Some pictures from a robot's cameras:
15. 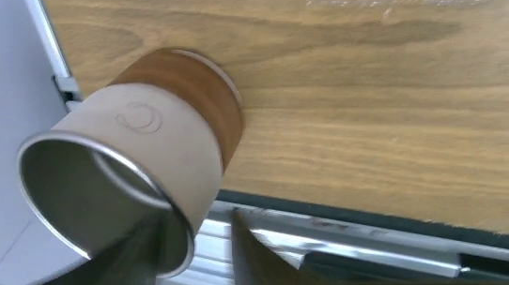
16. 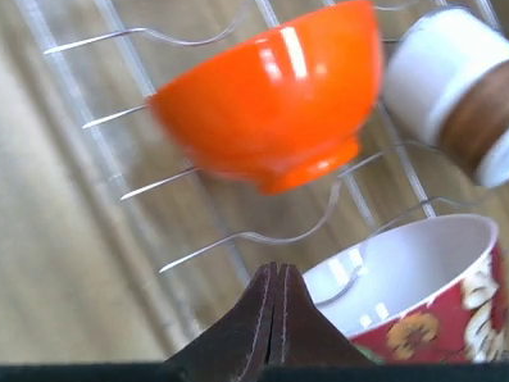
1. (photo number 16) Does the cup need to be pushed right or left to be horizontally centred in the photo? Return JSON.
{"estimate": "left"}
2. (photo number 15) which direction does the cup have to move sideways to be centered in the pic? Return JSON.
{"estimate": "right"}
